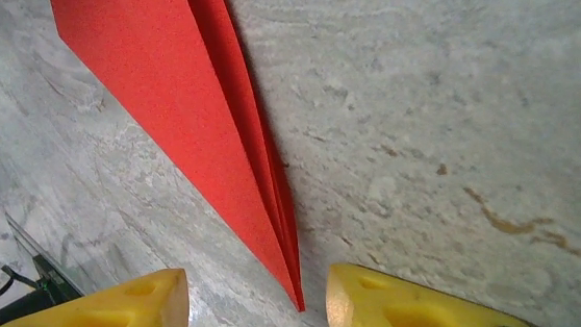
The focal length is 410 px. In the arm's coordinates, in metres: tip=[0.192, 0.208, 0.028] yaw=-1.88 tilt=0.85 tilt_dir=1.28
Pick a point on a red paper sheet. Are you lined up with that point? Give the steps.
Red paper sheet: pixel (140, 8)
Spot straight below the gripper: (289, 263)
Gap right in the image ≈ -0.059 m
Gap up in the image ≈ 0.054 m
Image right, in the arm's axes = (cos(yaw), sin(yaw)) = (cos(-1.88), sin(-1.88)) = (-0.304, -0.953)
Image up, in the arm's axes = (-sin(yaw), cos(yaw)) = (0.953, -0.304)
Move = gap right × image right + gap up × image up = -0.059 × (-0.304, -0.953) + 0.054 × (0.953, -0.304) = (0.069, 0.040) m
Goal = tip + move = (0.192, 0.208) + (0.069, 0.040) = (0.261, 0.248) m
Distance to move = √(0.069² + 0.040²) = 0.080 m
Lined up (within 0.02 m)? 0.080 ≥ 0.02, so no
